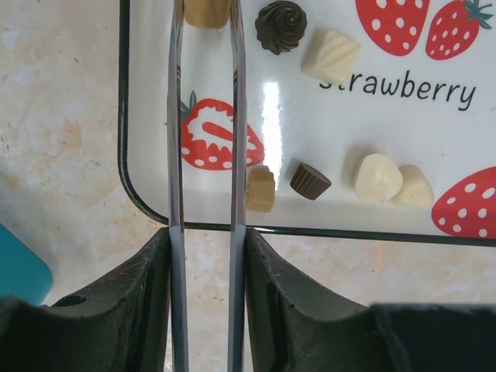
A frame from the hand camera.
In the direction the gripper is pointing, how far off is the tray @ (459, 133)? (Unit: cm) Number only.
9.8
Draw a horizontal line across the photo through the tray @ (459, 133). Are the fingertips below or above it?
below
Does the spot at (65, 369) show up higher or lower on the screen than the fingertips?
lower
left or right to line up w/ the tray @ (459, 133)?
right
